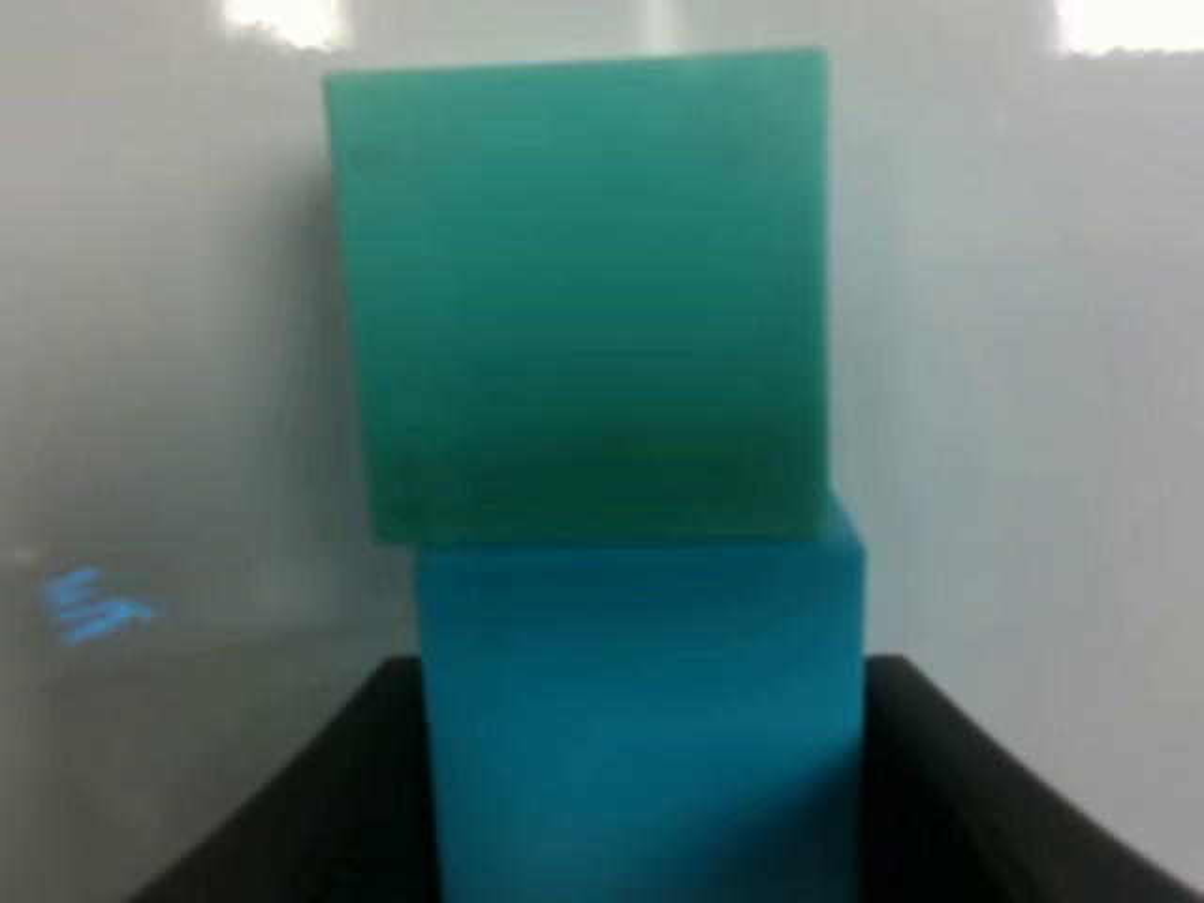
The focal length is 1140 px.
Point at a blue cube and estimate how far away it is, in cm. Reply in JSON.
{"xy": [640, 715], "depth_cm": 10.4}
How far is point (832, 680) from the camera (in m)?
0.10
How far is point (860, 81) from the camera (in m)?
0.13
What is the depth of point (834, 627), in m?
0.10
